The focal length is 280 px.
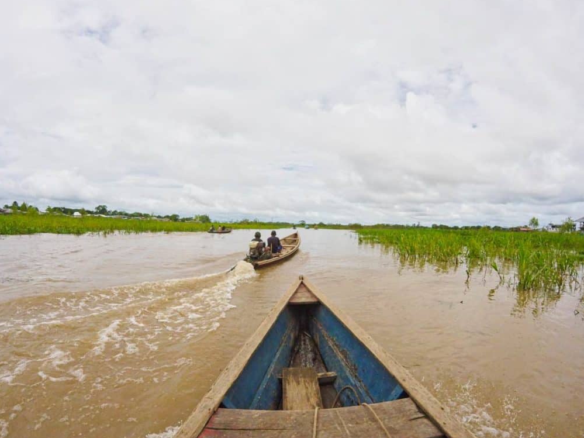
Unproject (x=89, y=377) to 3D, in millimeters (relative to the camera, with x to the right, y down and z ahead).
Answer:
(-2464, 1938, 3314)

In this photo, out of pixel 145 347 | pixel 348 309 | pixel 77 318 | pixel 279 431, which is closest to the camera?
pixel 279 431

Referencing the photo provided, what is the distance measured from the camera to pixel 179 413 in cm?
277

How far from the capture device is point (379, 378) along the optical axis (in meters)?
2.42

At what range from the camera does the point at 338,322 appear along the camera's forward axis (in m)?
3.48

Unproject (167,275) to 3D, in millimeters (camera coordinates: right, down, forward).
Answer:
(-4145, 1891, 9113)

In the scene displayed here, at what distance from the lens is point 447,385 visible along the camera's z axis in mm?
3393

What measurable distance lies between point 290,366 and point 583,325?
5.92 m

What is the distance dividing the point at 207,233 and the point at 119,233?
38.8ft

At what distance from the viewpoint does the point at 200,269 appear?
10774 millimetres

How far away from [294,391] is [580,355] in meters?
4.62

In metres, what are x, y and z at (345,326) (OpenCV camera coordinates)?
(0.61, 1.24, 3.14)

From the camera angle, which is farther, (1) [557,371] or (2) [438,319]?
(2) [438,319]

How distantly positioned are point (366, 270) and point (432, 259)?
4.49 metres

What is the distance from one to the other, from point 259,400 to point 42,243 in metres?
17.7

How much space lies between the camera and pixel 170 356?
3.93 metres

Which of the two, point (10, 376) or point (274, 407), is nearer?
point (274, 407)

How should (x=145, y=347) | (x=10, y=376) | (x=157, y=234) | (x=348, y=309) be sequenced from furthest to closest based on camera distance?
1. (x=157, y=234)
2. (x=348, y=309)
3. (x=145, y=347)
4. (x=10, y=376)

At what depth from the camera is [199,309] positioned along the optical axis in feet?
19.7

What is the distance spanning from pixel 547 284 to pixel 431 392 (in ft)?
23.0

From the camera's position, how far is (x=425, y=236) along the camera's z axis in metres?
18.0

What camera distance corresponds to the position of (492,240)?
52.0 ft

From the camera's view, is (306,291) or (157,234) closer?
(306,291)
